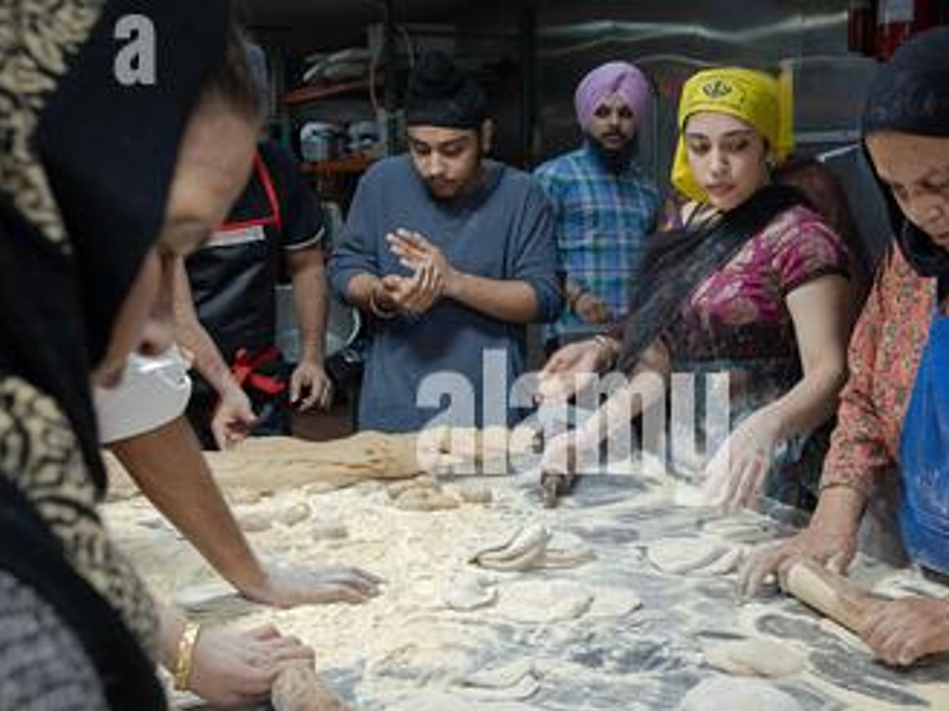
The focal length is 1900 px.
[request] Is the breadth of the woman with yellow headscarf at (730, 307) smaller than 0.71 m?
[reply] Yes
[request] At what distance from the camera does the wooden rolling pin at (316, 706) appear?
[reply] Around 1.89 m
